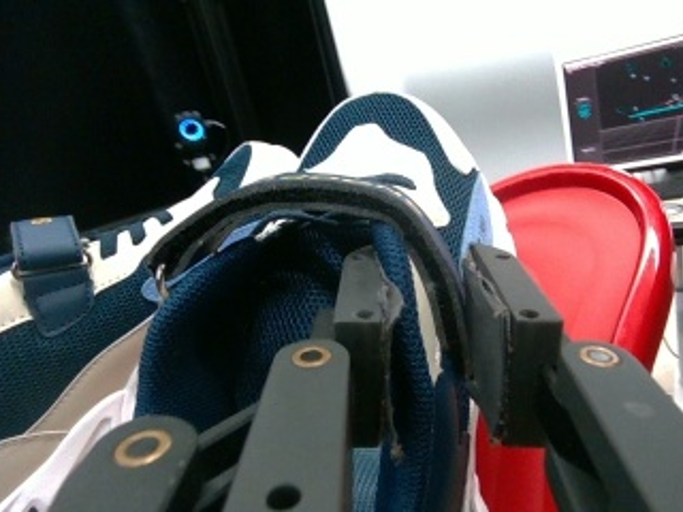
how long is the thing, the strap near (50, 267)
In cm, please. approx. 4.0 centimetres
What depth does the camera see the strap near (50, 267) at in cm? approx. 16.3 centimetres
If you measured straight from the sneaker near (56, 353) to the strap near (50, 267) with a ruler, what would you get in cm? approx. 3.1 centimetres
what depth is the sneaker near (56, 353) at
In cm, please. approx. 16.5 centimetres
